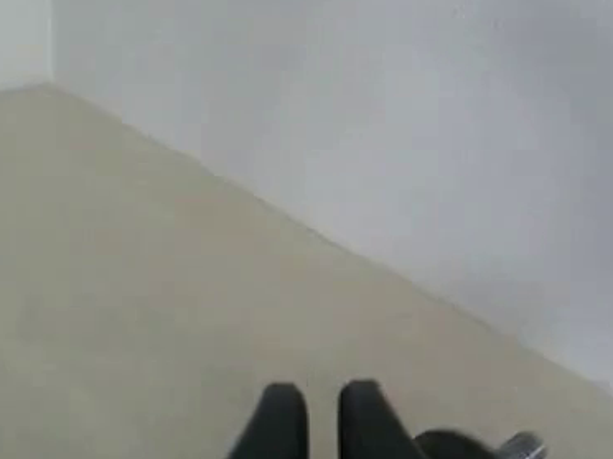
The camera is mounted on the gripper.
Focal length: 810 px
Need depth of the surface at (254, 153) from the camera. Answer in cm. 91.9
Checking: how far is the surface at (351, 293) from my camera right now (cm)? 78.4
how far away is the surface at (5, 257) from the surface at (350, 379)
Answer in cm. 33.5
